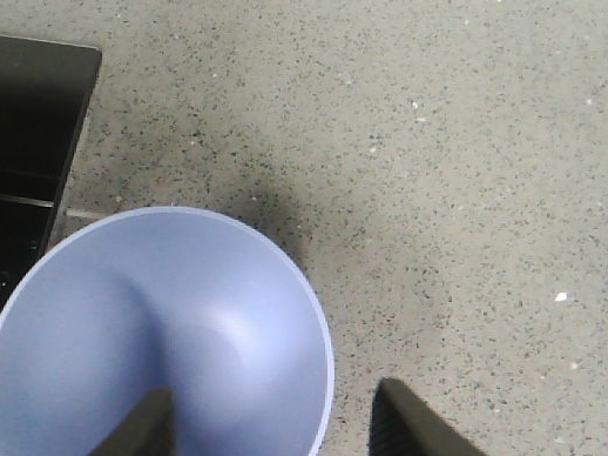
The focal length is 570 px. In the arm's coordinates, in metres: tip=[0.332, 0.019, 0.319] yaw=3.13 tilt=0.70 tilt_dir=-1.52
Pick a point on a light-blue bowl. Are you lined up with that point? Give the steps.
Light-blue bowl: pixel (178, 299)
Going straight down, the gripper lands at: (294, 450)
Error right in the picture ≈ -0.060 m
Error up in the picture ≈ 0.081 m
Picture right, in the arm's axes = (cos(yaw), sin(yaw)) = (cos(3.13), sin(3.13)) = (-1.000, 0.012)
Picture up, in the arm's axes = (-sin(yaw), cos(yaw)) = (-0.012, -1.000)
Move = error right × picture right + error up × picture up = -0.060 × (-1.000, 0.012) + 0.081 × (-0.012, -1.000) = (0.059, -0.082) m
New position = tip + move = (0.332, 0.019) + (0.059, -0.082) = (0.391, -0.063) m
Distance to move = √(0.059² + (-0.082)²) = 0.101 m
Lined up (within 0.02 m)? 0.101 ≥ 0.02, so no
